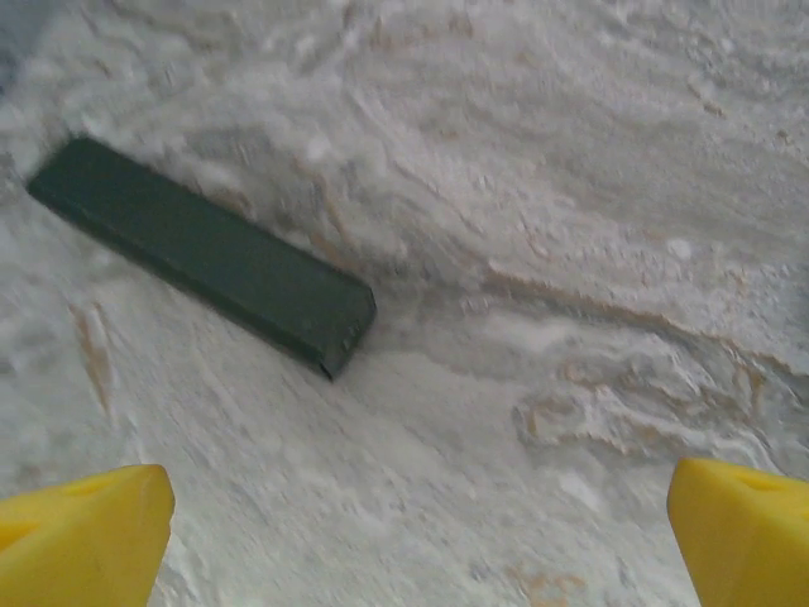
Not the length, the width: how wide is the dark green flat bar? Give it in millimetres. 36
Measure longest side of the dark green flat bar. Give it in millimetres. 154
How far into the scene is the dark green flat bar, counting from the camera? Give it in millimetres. 191
